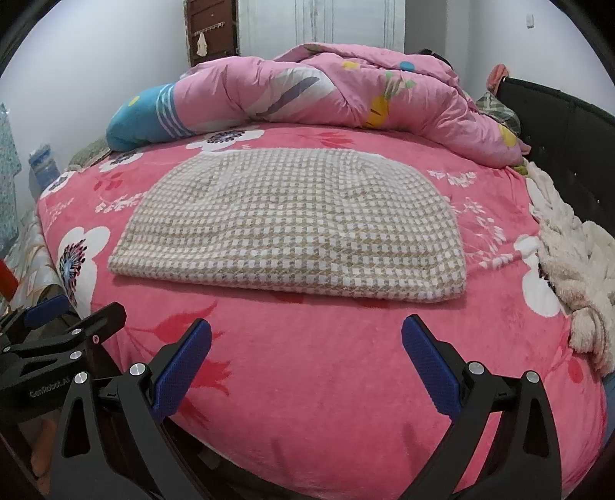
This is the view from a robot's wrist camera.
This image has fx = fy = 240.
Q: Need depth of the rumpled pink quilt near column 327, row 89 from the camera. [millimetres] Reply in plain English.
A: The z-distance from the camera to the rumpled pink quilt near column 327, row 89 is 580 millimetres.
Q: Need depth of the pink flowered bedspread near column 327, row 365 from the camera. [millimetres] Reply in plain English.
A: The z-distance from the camera to the pink flowered bedspread near column 327, row 365 is 187 millimetres.
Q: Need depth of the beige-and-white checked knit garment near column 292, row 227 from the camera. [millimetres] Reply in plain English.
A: The z-distance from the camera to the beige-and-white checked knit garment near column 292, row 227 is 252 millimetres.
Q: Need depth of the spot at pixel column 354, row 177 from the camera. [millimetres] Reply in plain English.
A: The z-distance from the camera to the spot at pixel column 354, row 177 is 329 millimetres.
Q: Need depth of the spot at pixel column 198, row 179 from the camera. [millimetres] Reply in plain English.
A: The z-distance from the camera to the spot at pixel column 198, row 179 is 339 millimetres.
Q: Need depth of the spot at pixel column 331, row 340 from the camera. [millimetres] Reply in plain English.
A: The z-distance from the camera to the spot at pixel column 331, row 340 is 203 millimetres.
